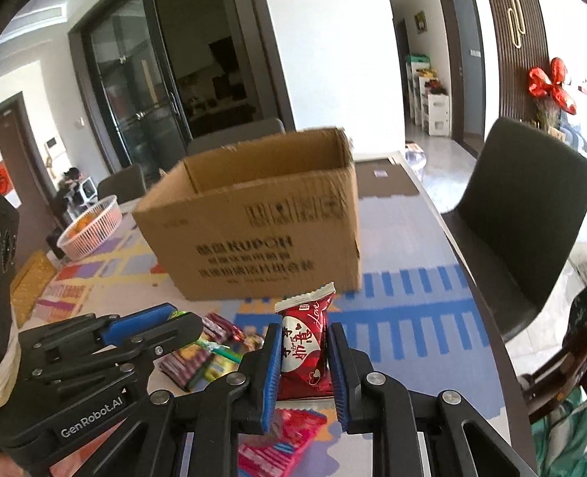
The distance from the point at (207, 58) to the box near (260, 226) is 379 centimetres.
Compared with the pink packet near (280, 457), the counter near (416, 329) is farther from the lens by 8 centimetres.
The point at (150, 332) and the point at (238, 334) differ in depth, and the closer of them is the point at (150, 332).
